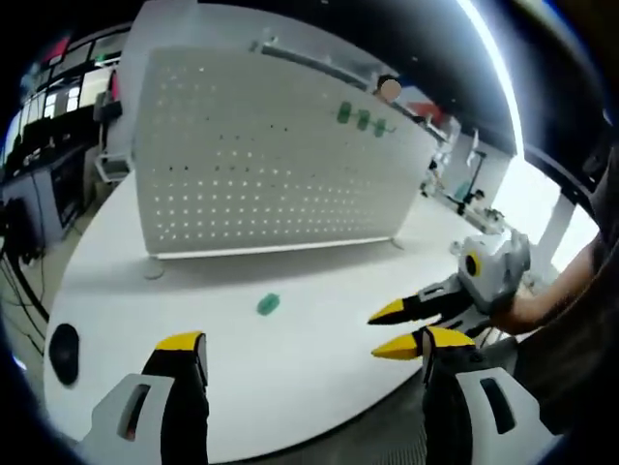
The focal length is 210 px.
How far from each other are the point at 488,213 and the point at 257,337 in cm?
406.4

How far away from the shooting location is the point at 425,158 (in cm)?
52.2

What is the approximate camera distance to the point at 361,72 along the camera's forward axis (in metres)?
2.290

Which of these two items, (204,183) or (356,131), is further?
(356,131)

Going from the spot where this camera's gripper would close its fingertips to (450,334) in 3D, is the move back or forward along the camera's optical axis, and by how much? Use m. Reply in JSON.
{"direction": "back", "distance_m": 0.037}

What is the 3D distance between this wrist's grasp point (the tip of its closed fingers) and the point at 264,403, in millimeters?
179

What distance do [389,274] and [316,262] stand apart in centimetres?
19.7

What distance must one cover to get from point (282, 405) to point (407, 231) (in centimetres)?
78.7

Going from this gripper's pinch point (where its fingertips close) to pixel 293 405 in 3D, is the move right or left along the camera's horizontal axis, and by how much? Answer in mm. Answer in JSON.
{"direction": "left", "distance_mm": 22}

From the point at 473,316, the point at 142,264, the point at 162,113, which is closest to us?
the point at 473,316

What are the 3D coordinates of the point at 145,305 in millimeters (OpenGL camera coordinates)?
(-268, -110, -235)

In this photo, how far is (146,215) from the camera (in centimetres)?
26.6

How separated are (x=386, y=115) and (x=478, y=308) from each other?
1.328 ft

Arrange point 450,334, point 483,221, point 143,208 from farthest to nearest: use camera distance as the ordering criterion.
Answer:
point 483,221
point 143,208
point 450,334

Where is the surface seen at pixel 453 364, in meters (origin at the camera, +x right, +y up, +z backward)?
(0.063, -0.057, -0.063)

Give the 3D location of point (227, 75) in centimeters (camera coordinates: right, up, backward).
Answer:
(-12.2, 23.2, -20.8)

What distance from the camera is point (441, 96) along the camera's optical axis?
2.709 metres

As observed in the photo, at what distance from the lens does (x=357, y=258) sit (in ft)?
1.725

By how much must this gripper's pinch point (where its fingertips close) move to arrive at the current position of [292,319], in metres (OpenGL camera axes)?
(-0.030, -0.085, -0.194)

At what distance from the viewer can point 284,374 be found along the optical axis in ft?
0.764

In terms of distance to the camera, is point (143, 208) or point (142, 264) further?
point (142, 264)

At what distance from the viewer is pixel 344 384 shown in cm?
23.8

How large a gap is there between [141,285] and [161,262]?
6.9cm

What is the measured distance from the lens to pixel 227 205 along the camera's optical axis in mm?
341

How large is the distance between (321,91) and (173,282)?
418 mm

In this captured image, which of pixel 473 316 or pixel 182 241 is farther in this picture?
pixel 182 241

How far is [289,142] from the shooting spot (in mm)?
325
